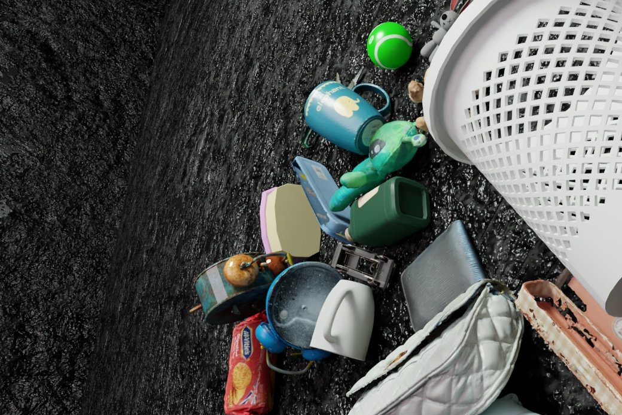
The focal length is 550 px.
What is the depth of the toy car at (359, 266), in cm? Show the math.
Edges: (333, 255), (391, 275)
Actual span ≈ 8.0 cm
Span in pixels = √((391 - 333)² + (275 - 255)²) = 61 px
Depth = focal length × actual span / span in pixels = 550 × 8.0 / 61 = 72.1 cm
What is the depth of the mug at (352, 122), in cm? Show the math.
Edges: (314, 88), (380, 127)
Actual span ≈ 11.2 cm
Span in pixels = √((380 - 314)² + (127 - 88)²) = 77 px
Depth = focal length × actual span / span in pixels = 550 × 11.2 / 77 = 80.0 cm
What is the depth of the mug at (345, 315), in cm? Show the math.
Edges: (357, 282), (337, 354)
Actual span ≈ 9.3 cm
Span in pixels = √((357 - 337)² + (354 - 282)²) = 75 px
Depth = focal length × actual span / span in pixels = 550 × 9.3 / 75 = 68.2 cm
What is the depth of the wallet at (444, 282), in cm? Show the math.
Edges: (460, 220), (414, 331)
Actual span ≈ 13.2 cm
Span in pixels = √((460 - 414)² + (331 - 220)²) = 120 px
Depth = focal length × actual span / span in pixels = 550 × 13.2 / 120 = 60.5 cm
